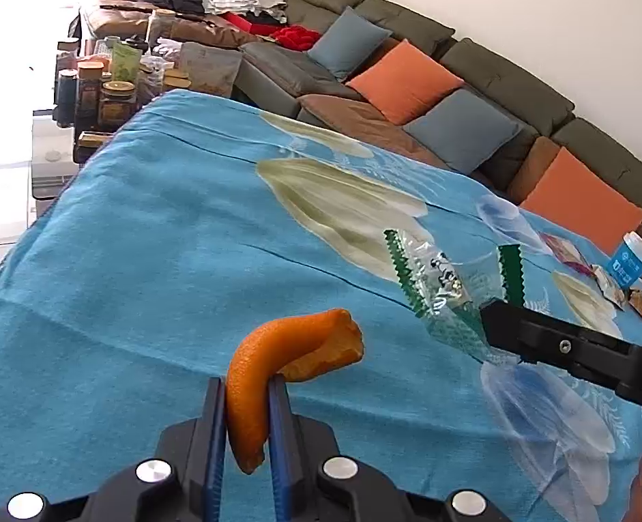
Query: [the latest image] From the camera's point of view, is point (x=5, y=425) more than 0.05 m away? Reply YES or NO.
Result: YES
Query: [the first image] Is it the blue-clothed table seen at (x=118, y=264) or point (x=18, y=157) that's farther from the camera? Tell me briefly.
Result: That's point (x=18, y=157).
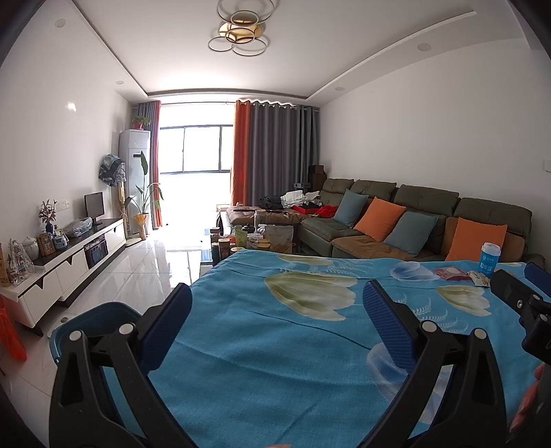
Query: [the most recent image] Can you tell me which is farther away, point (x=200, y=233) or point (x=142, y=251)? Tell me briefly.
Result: Point (x=200, y=233) is the farther one.
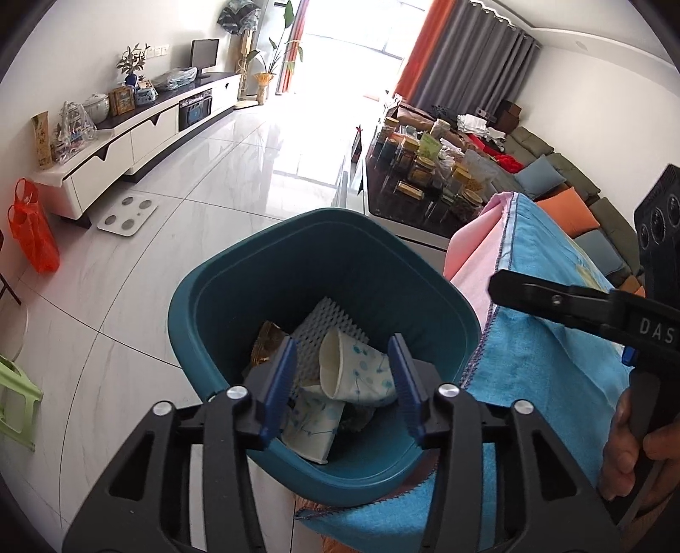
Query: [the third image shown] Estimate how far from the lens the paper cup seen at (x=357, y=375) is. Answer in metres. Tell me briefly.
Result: Close to 0.235 m.
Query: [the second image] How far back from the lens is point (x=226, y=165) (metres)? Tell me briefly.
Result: 3.819 m or so.
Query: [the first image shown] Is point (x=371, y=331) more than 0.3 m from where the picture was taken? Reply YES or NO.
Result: NO
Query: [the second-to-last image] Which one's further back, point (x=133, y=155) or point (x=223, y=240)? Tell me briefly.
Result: Point (x=133, y=155) sits farther back.
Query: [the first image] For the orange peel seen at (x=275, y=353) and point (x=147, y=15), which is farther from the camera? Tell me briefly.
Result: Point (x=147, y=15) is further away.
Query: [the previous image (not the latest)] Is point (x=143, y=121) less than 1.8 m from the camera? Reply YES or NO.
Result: NO
